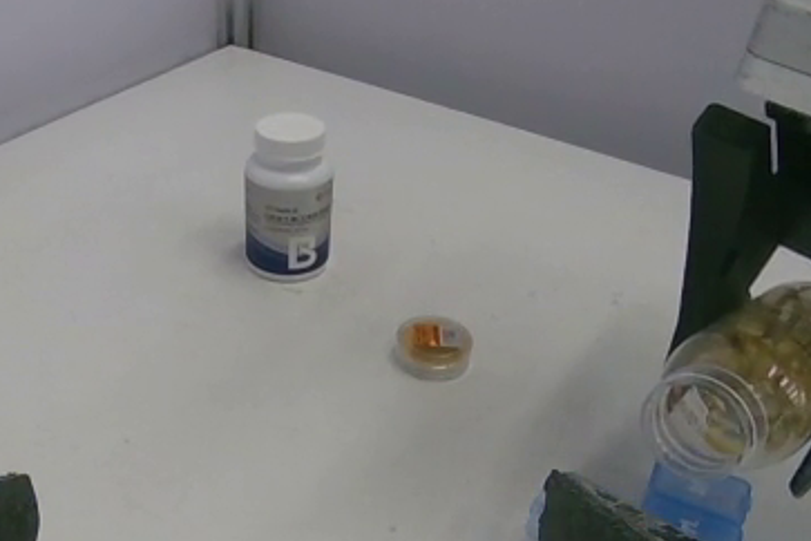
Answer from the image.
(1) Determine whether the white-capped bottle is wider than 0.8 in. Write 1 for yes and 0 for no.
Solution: 1
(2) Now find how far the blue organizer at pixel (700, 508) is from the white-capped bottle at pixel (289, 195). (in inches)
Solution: approximately 10.3 in
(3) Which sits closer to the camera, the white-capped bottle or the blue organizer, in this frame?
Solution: the blue organizer
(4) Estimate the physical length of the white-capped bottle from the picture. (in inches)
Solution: approximately 3.7 in
